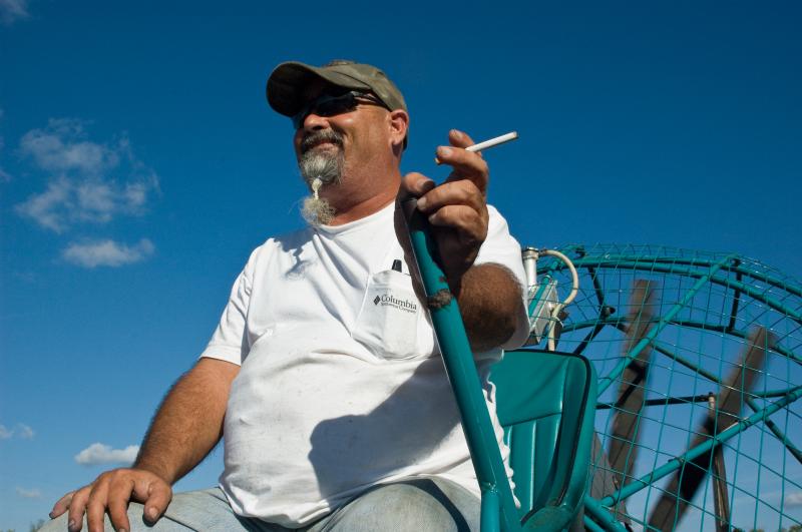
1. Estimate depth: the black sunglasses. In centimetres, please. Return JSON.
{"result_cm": 202}
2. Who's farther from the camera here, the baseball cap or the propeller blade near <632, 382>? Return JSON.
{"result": "propeller blade"}
